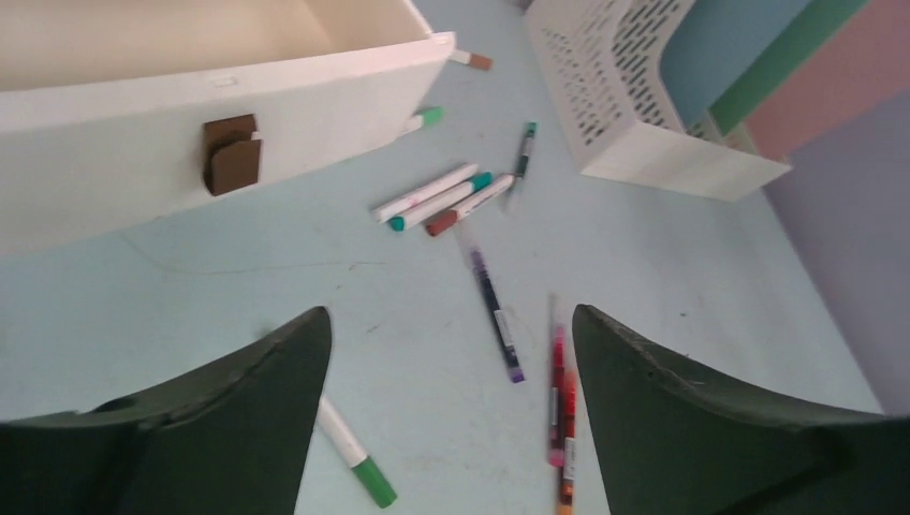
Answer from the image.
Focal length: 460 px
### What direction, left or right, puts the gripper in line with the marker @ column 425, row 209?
Left.

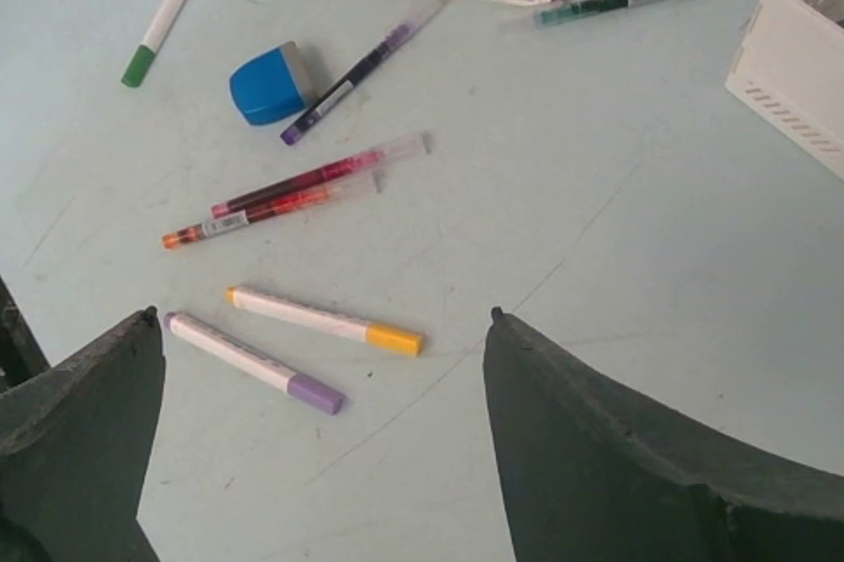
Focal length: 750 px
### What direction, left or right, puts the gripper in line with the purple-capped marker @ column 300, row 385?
Left.

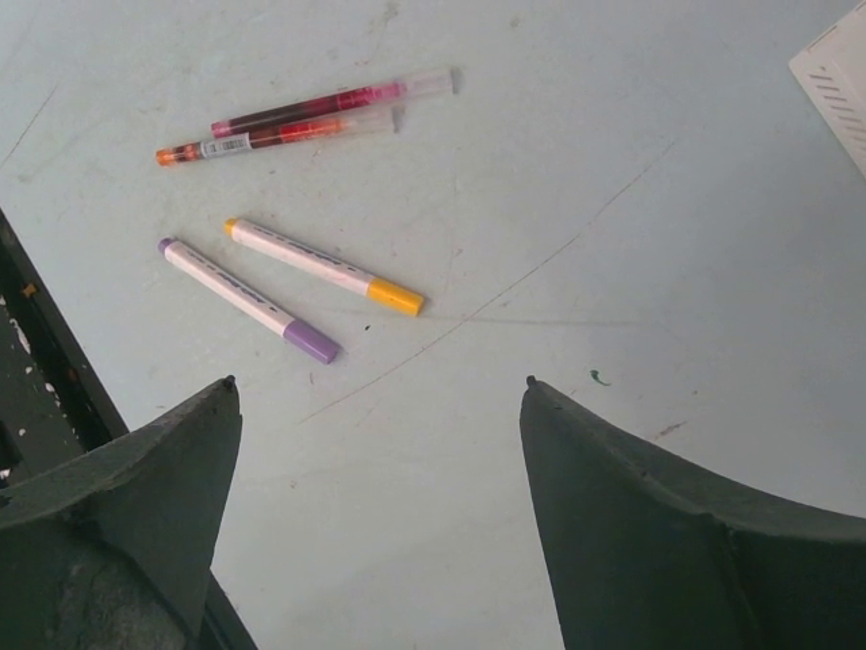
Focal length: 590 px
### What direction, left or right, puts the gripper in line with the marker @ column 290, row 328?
Left.

